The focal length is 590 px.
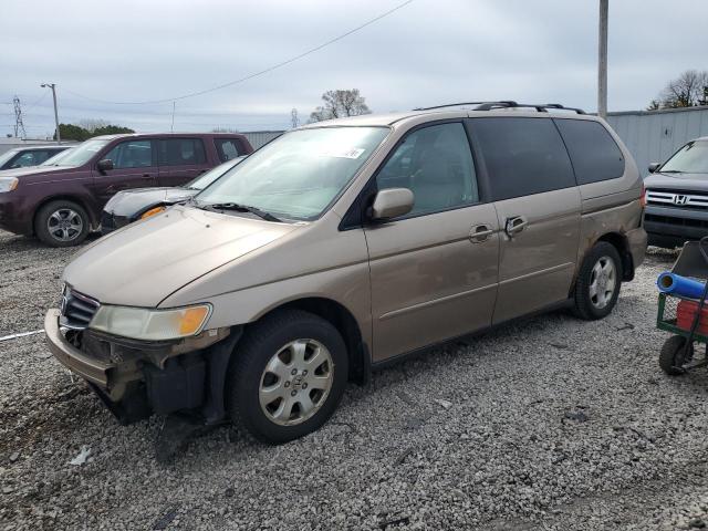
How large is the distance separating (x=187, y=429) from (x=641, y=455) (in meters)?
2.36

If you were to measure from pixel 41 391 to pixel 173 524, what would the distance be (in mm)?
1853

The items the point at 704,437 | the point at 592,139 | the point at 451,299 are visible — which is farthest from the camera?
the point at 592,139

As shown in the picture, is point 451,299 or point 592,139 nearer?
point 451,299

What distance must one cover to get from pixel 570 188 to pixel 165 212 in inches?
121

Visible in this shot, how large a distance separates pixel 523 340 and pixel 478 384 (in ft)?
3.27

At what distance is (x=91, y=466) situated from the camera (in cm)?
308

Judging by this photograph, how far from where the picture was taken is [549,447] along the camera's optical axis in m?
3.11

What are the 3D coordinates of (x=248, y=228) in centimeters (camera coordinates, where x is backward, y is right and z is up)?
(-329, -59, 21)

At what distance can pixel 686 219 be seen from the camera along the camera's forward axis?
24.0ft

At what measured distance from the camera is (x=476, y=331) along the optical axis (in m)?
4.08

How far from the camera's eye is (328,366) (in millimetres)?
3256

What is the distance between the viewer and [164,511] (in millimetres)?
2707

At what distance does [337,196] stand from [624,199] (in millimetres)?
2995

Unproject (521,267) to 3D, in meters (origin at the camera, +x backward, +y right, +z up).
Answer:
(-4.23, 1.20, -0.01)

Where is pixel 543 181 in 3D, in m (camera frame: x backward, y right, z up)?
(-4.46, 1.44, 0.63)

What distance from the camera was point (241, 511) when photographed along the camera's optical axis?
8.81 feet

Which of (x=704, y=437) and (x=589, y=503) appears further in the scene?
(x=704, y=437)

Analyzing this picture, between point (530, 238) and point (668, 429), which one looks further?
point (530, 238)

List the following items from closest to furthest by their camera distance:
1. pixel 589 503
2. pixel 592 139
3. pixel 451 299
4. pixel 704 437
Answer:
pixel 589 503
pixel 704 437
pixel 451 299
pixel 592 139

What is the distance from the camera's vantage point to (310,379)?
126 inches

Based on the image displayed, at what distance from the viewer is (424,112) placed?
4027 millimetres

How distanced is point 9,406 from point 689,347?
4.42 meters
